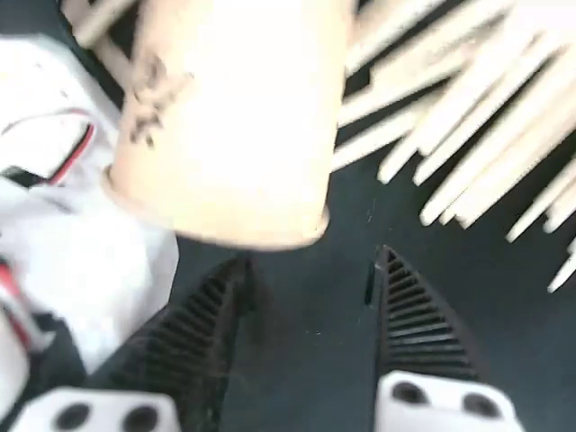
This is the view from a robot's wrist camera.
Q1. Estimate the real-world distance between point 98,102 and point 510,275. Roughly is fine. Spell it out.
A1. Twenty-two centimetres

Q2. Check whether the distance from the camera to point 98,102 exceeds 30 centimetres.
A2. No

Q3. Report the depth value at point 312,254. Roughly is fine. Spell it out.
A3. Twenty centimetres

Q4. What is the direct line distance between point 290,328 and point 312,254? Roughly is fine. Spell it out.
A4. Five centimetres

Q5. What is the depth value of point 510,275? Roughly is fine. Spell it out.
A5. Twenty-two centimetres

